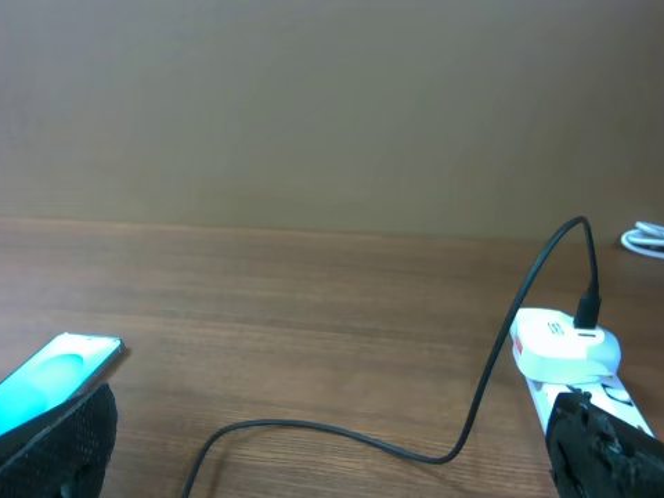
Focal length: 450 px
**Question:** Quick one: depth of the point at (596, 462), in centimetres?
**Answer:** That's 8 cm.

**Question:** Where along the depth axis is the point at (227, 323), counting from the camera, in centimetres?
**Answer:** It's about 45 cm away.

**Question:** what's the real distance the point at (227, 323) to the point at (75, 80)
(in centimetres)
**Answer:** 41 cm or so.

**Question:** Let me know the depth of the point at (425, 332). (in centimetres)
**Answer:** Somewhere near 43 cm.

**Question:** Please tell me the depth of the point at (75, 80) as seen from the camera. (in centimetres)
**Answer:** Roughly 60 cm from the viewpoint.

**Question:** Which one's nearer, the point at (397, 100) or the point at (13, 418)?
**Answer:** The closer one is the point at (13, 418).

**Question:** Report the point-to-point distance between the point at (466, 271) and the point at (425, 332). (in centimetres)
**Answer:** Around 14 cm.

